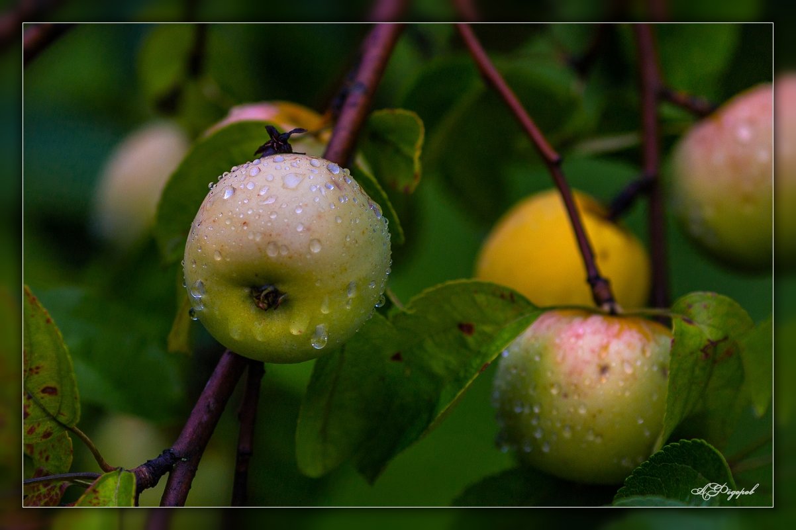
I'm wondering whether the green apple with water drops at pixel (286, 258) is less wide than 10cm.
Yes

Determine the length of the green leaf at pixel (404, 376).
Around 8.5cm

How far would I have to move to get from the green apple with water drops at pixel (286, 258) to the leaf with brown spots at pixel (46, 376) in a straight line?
Around 10.1cm

